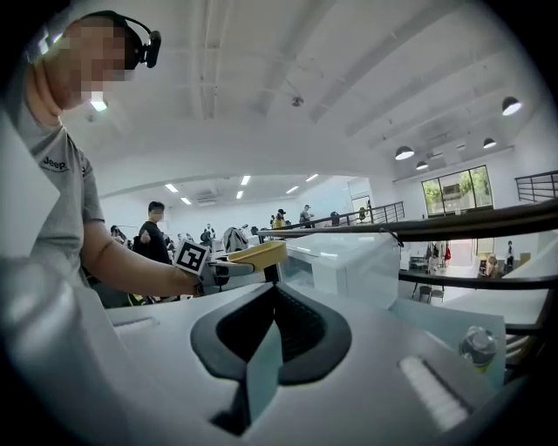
[INFO] range the spot at (302,268) to the spot at (229,157) (meters): 2.52
[INFO] relative depth the spot at (371,188) wrt the spot at (166,161) (meters): 2.40
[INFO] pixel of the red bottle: Not in view.
[INFO] container pixel: (257,255)
